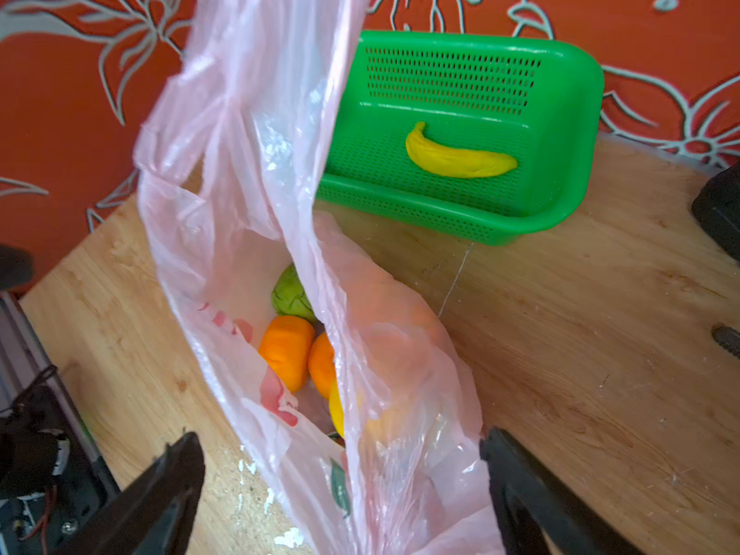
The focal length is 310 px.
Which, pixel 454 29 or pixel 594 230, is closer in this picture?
pixel 594 230

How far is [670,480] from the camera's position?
300mm

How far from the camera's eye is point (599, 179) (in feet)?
1.400

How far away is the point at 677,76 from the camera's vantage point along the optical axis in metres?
0.389

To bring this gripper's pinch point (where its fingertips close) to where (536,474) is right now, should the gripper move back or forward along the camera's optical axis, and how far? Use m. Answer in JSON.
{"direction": "back", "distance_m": 0.018}

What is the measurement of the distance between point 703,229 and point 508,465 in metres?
0.462

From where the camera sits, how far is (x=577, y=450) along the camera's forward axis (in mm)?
315

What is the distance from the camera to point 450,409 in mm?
215

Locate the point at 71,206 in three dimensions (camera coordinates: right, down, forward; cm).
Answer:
(-52.8, -11.7, 50.2)

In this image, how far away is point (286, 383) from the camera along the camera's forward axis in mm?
320

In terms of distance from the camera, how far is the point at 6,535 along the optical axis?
33.1 centimetres

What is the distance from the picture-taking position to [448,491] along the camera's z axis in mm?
201

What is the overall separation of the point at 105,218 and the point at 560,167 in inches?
29.30

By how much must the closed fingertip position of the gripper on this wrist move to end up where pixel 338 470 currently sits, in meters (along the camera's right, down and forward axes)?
(-0.012, 0.065, 0.102)

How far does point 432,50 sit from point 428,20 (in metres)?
0.111

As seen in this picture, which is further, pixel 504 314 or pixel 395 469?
pixel 504 314

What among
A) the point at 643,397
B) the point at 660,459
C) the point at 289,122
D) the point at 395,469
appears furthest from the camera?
the point at 643,397

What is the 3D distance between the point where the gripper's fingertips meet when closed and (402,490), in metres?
0.120

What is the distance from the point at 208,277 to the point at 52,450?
0.374 meters

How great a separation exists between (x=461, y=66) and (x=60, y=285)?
69.5cm

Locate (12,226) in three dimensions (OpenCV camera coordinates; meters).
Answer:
(-0.575, -0.076, 0.449)

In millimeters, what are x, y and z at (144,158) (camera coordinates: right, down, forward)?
(-107, -52, 136)

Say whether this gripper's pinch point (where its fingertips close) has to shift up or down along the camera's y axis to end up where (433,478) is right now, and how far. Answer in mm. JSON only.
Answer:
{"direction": "down", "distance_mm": 70}

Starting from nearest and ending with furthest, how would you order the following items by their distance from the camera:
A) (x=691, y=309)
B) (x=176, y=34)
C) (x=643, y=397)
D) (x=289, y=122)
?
(x=289, y=122)
(x=643, y=397)
(x=691, y=309)
(x=176, y=34)

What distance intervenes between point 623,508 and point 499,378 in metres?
0.131

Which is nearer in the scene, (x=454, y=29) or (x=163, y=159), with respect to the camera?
(x=163, y=159)

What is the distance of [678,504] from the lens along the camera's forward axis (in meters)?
0.293
